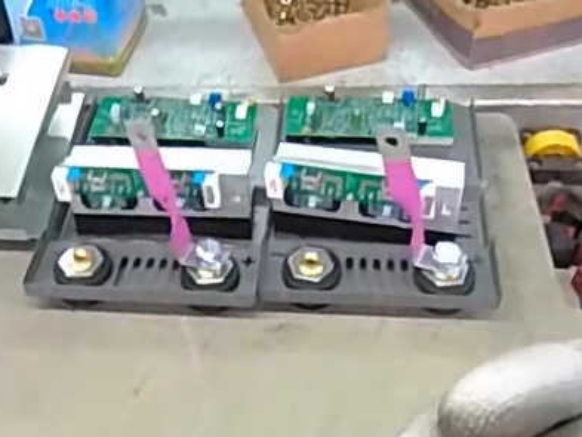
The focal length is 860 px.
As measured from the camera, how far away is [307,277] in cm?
55.7

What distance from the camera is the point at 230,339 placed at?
54.8cm

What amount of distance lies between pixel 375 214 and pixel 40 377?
0.775ft

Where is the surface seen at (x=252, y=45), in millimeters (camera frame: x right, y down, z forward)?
(-35, -157, 772)

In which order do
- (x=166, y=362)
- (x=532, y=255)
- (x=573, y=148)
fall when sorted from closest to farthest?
(x=166, y=362), (x=532, y=255), (x=573, y=148)

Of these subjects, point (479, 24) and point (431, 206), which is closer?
point (431, 206)

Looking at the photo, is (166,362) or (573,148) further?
(573,148)

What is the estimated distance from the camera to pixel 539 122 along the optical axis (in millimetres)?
721

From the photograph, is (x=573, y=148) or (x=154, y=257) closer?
(x=154, y=257)

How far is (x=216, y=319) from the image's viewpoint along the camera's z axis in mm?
559

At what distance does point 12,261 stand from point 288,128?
0.228m

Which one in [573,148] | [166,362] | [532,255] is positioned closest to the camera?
[166,362]

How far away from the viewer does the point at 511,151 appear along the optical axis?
667 millimetres

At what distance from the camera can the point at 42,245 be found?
57.0cm

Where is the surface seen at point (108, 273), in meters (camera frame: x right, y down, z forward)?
(-0.121, 0.036, 0.566)

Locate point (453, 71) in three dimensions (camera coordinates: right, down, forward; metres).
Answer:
(0.139, -0.125, 0.737)

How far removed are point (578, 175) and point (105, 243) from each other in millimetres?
375

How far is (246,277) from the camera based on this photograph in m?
0.566

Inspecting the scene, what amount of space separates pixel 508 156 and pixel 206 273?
26.0 cm

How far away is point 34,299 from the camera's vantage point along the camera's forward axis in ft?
1.841

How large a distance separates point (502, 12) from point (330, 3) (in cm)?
17.1

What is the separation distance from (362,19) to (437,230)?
0.231m

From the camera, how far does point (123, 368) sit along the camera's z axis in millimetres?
533
